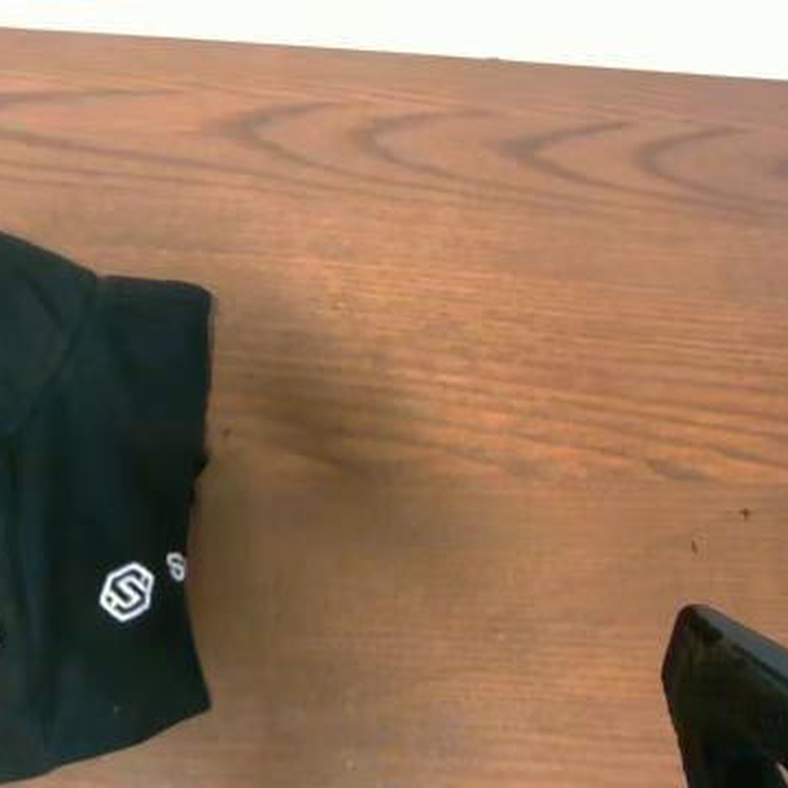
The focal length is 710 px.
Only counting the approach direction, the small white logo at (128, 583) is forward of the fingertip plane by 161 millimeters.
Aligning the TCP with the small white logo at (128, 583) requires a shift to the left.
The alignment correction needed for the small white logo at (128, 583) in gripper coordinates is 76 millimeters left and 129 millimeters down.
